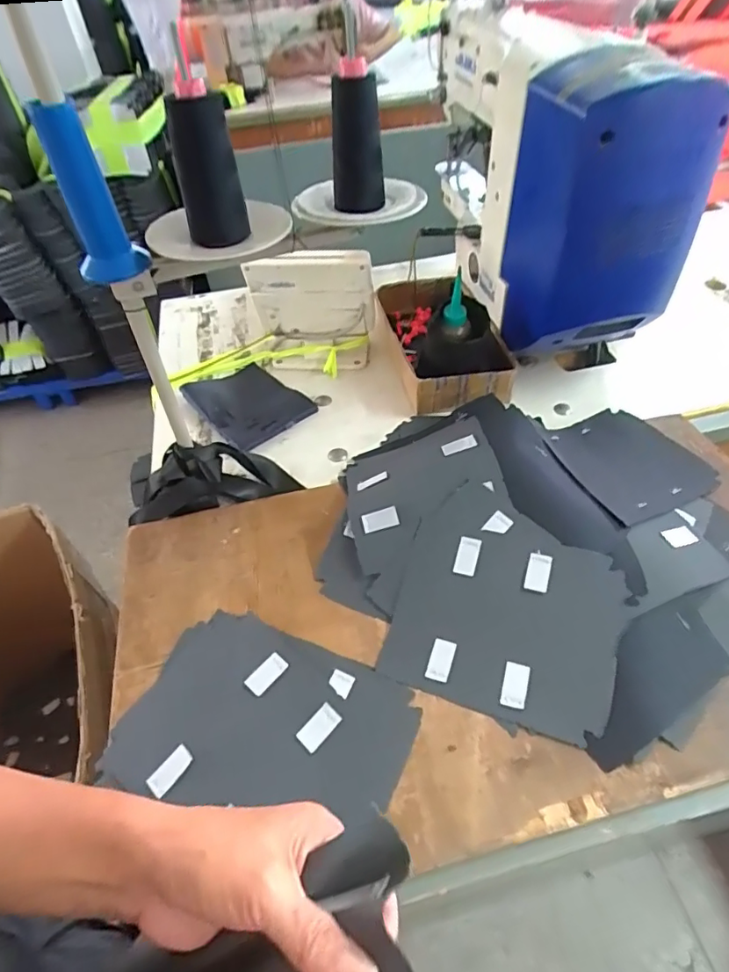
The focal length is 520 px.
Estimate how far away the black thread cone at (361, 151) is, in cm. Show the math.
Opposite edges: (352, 77), (360, 214)
True size ≈ 11.6 cm
Size in the image = √((360 − 352)² + (214 − 77)²) = 137 px
Depth = focal length × true size / size in the image = 520 × 11.6 / 137 = 44.0 cm
